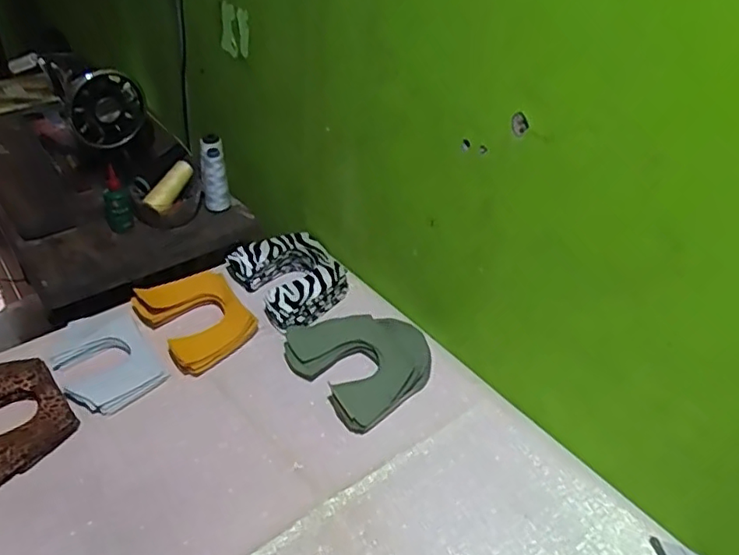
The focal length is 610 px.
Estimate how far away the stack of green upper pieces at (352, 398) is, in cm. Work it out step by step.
Edges: (284, 357), (431, 357)
True size ≈ 19.4 cm
Size in the image = 431 - 284 = 147 px
Depth = focal length · true size / size in the image = 610 · 19.4 / 147 = 80.5 cm
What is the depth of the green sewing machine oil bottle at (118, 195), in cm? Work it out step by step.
Edges: (110, 164), (122, 233)
True size ≈ 11.8 cm
Size in the image = √((122 - 110)² + (233 - 164)²) = 70 px
Depth = focal length · true size / size in the image = 610 · 11.8 / 70 = 102.8 cm
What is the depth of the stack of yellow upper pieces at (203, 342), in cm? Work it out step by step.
Edges: (136, 288), (202, 373)
True size ≈ 14.9 cm
Size in the image = √((202 - 136)² + (373 - 288)²) = 108 px
Depth = focal length · true size / size in the image = 610 · 14.9 / 108 = 84.2 cm
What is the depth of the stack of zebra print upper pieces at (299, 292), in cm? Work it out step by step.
Edges: (244, 244), (313, 323)
True size ≈ 15.6 cm
Size in the image = √((313 - 244)² + (323 - 244)²) = 105 px
Depth = focal length · true size / size in the image = 610 · 15.6 / 105 = 90.6 cm
